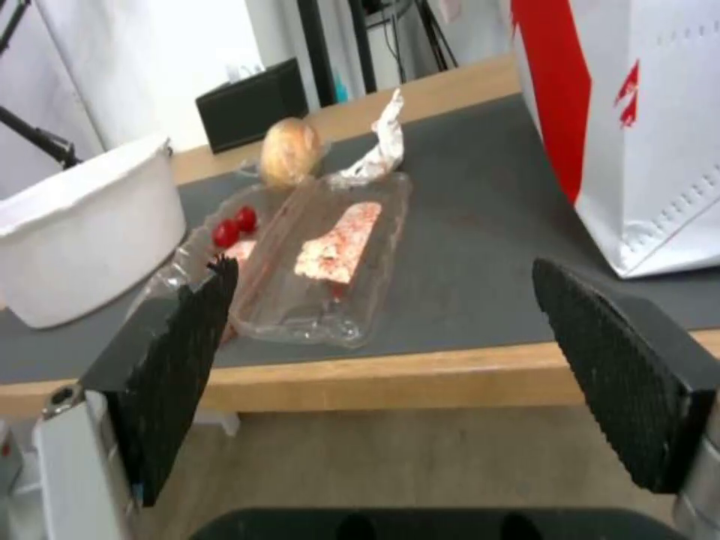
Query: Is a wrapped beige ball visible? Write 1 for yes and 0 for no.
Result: 1
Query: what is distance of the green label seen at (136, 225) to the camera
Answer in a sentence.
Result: I can't find the green label in this picture.
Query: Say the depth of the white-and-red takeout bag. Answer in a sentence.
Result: It's about 7.1 inches away.
